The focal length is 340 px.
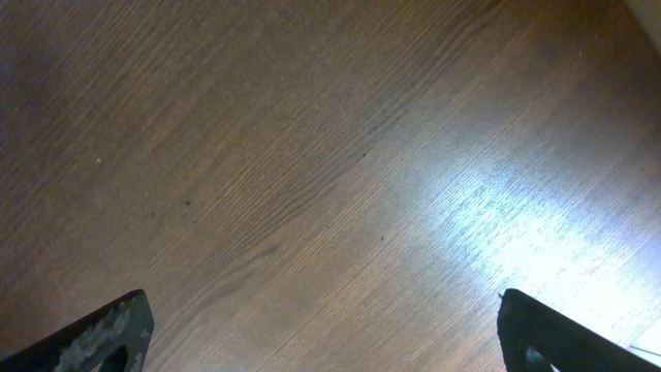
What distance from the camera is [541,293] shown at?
0.344 meters

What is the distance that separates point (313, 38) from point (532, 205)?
257 mm

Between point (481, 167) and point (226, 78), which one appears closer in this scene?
point (226, 78)

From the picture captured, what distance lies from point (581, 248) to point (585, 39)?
20.2 cm

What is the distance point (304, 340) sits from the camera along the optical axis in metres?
0.323

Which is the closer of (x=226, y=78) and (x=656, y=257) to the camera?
(x=226, y=78)

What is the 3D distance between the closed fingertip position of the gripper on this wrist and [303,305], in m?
0.236

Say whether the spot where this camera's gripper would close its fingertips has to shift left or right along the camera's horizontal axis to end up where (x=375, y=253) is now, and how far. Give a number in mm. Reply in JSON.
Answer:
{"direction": "right", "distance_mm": 45}

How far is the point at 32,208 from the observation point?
272 millimetres

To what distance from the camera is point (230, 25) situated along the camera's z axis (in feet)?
0.861

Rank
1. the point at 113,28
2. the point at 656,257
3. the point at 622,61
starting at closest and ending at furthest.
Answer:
the point at 113,28, the point at 622,61, the point at 656,257

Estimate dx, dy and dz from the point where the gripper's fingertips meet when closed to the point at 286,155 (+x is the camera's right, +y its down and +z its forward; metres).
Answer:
(-0.035, -0.060, 0.192)

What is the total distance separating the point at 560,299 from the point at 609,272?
5.9cm

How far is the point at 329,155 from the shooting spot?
291 mm

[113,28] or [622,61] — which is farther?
[622,61]

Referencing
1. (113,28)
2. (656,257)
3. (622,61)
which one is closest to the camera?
(113,28)

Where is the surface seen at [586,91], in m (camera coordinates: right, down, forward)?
(0.239, -0.086, 0.307)

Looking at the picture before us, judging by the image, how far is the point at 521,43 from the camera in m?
0.291

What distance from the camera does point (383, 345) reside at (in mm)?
334

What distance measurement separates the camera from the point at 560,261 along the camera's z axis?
1.113ft

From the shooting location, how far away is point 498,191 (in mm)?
316

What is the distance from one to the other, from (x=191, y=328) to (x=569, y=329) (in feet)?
1.027

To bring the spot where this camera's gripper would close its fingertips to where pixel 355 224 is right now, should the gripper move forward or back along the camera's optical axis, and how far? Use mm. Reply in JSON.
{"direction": "forward", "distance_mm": 211}

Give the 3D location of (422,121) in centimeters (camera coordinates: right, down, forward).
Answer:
(8.4, -5.6, 29.5)

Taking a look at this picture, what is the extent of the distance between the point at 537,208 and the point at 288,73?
0.267 metres

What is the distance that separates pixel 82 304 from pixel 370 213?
26.7 cm

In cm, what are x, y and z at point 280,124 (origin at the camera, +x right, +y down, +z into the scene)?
(-3.9, -5.1, 28.1)
